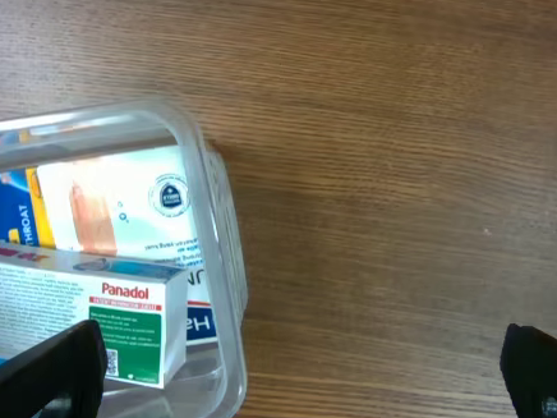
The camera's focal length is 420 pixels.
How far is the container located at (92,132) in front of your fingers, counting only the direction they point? It's 0.126 metres.
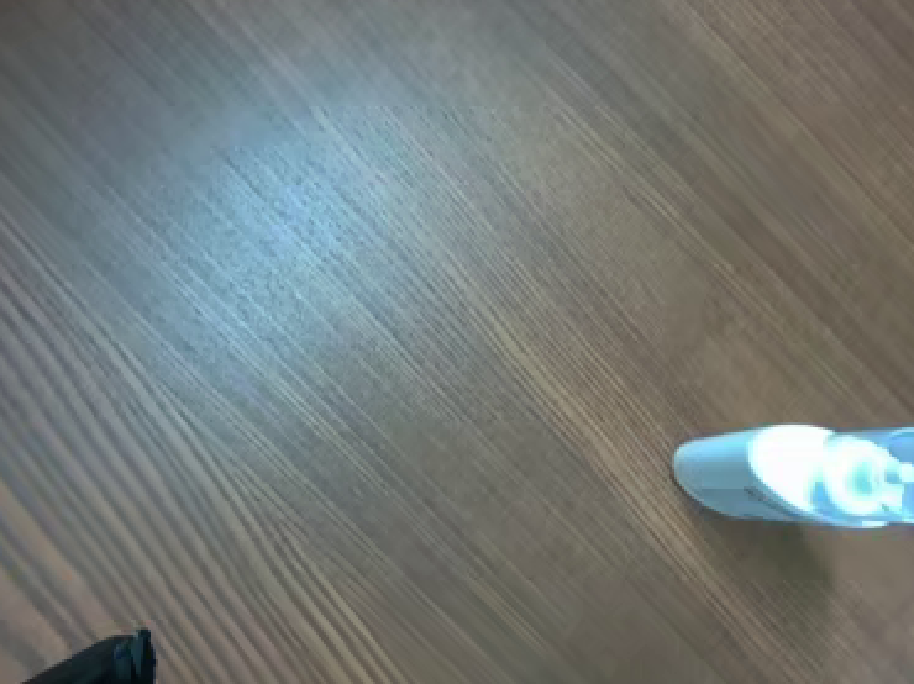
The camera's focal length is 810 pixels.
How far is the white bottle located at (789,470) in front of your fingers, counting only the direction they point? It's 0.172 metres.
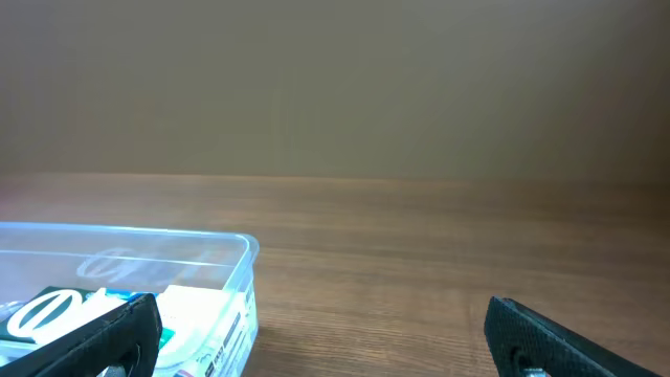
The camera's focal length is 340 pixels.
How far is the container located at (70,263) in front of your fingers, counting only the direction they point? It's 0.192 metres.
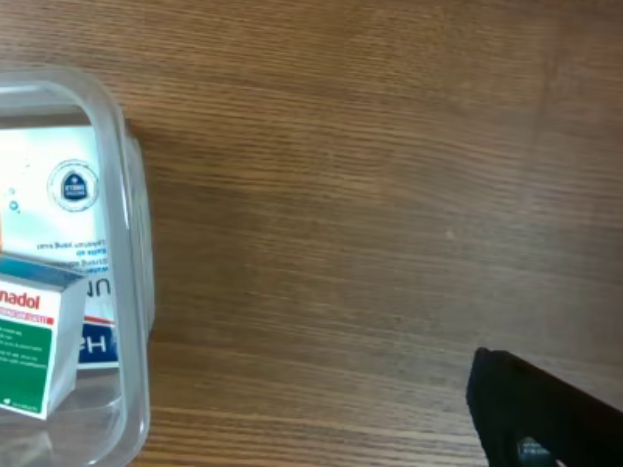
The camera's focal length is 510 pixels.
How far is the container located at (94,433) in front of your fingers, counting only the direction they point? It's 0.052 metres.
